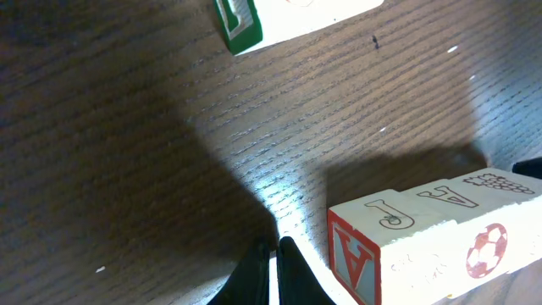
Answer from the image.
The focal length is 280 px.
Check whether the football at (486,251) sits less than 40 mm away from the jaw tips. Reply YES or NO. NO
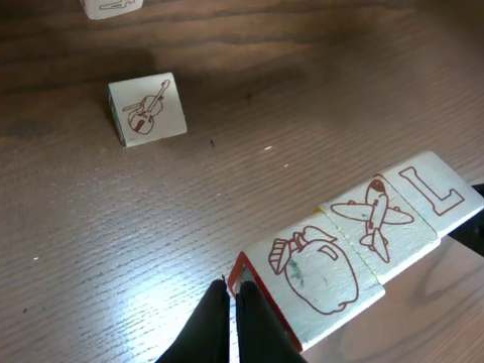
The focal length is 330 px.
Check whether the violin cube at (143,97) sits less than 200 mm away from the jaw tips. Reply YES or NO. YES
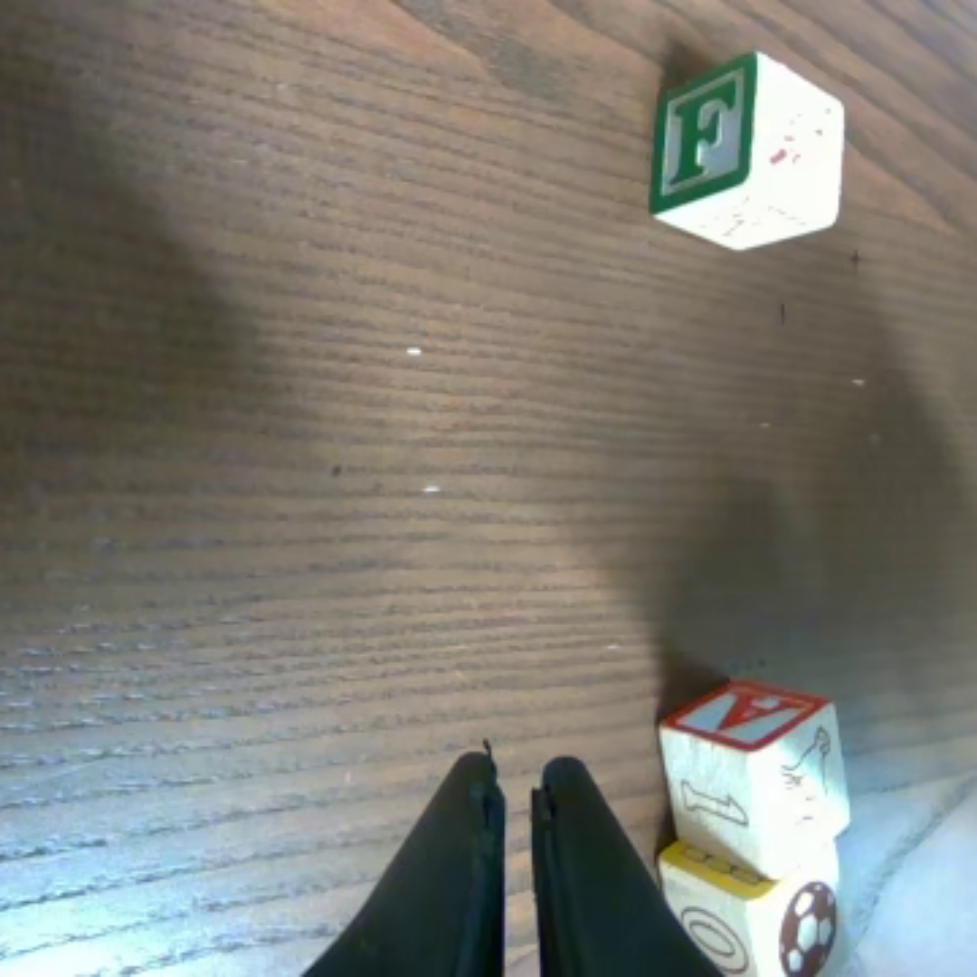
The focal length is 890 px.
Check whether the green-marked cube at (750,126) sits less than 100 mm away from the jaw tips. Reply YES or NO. NO
